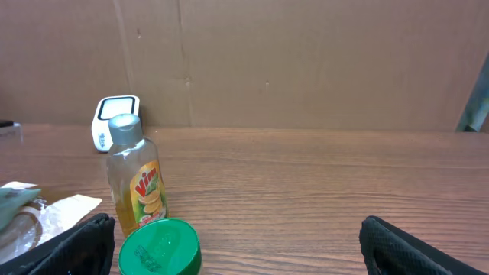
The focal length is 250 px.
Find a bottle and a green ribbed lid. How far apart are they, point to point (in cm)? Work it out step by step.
Bottle: pixel (133, 164), depth ≈ 26.2 cm
Green ribbed lid: pixel (160, 249), depth ≈ 20.6 cm
Offset in the image plane ≈ 8.0 cm
Depth offset = 26.2 − 20.6 = 5.6 cm
Total distance = √(offset in the image plane² + depth offset²) = √(8.0² + 5.6²) = 9.8 cm
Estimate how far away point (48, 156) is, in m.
0.51
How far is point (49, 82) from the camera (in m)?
0.63
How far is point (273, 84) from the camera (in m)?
0.58
